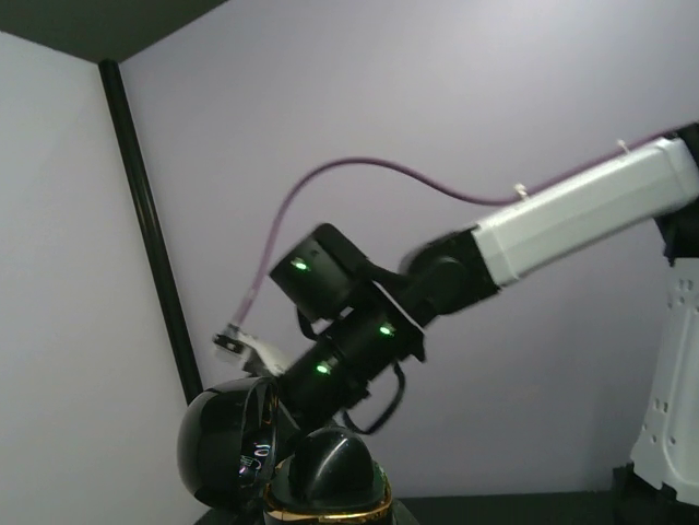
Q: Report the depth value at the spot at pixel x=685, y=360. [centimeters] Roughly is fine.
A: Somewhere near 39 centimeters.
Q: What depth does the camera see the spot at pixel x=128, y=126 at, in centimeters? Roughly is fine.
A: Somewhere near 96 centimeters.
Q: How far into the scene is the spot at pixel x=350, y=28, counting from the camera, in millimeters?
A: Depth: 797 millimeters.
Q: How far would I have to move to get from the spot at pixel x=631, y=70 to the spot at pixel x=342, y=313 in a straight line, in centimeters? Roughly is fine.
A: Roughly 56 centimeters in a straight line.
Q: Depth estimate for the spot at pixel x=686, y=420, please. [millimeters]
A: Close to 382 millimeters.
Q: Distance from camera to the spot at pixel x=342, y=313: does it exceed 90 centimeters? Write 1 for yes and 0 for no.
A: 0
